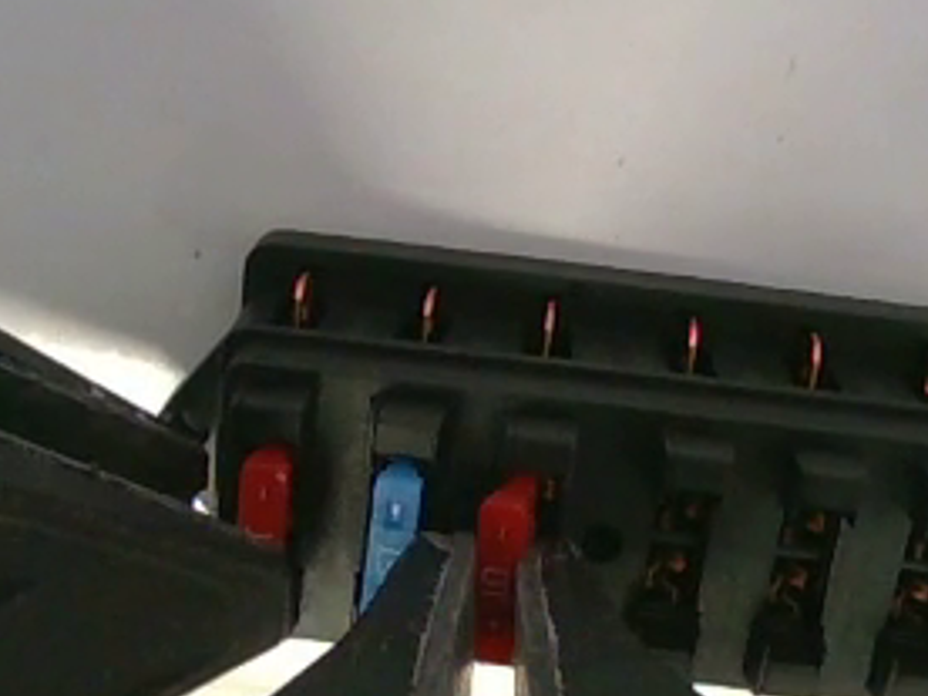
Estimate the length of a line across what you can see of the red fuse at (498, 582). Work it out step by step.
Actual span: about 2.0 cm
Endpoints: (487, 661), (513, 481)
Span in pixels = sqrt((513 - 487)^2 + (661 - 481)^2) = 182 px
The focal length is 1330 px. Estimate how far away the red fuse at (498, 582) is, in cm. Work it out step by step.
Distance = focal length * actual span / span in pixels = 1330 * 2.0 / 182 = 14.6 cm
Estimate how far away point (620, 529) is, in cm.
15.2
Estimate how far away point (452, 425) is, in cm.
14.9
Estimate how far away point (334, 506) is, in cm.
15.1
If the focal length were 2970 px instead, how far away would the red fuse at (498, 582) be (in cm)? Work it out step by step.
Distance = focal length * actual span / span in pixels = 2970 * 2.0 / 182 = 32.6 cm
